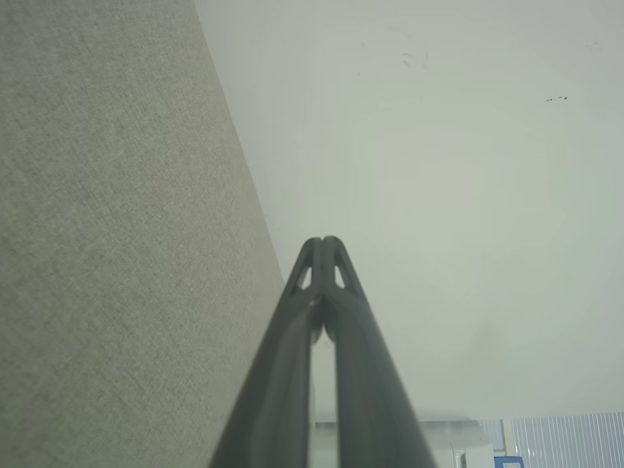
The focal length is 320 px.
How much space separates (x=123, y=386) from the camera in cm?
19.0

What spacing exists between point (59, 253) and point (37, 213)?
2.1 centimetres

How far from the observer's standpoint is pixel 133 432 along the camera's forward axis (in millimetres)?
195

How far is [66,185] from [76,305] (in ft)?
0.20

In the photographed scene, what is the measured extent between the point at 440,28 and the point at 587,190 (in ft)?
1.49

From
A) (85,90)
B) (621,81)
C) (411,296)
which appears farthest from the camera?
(411,296)

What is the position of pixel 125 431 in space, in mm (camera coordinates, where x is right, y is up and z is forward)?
(-107, -114, 189)

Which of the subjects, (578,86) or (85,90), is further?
(578,86)

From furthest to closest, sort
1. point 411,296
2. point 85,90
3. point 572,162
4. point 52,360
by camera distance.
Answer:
point 411,296, point 572,162, point 85,90, point 52,360

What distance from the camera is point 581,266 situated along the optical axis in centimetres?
71.7

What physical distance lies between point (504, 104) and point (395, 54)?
0.22 metres

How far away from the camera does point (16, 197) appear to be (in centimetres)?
14.2

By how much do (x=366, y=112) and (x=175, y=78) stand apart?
0.37 meters

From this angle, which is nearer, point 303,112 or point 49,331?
point 49,331

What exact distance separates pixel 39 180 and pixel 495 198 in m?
0.70

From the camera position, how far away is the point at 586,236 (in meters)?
0.67

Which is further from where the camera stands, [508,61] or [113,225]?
[508,61]

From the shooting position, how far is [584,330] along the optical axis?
84.0 centimetres

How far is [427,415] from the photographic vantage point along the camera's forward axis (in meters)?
1.14

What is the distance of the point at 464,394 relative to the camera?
1.06m

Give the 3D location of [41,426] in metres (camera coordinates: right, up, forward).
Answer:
(-0.120, -0.085, 0.145)

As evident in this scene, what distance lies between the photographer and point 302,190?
664 mm

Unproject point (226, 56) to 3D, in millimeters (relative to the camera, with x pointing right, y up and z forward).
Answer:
(-142, 296, 527)
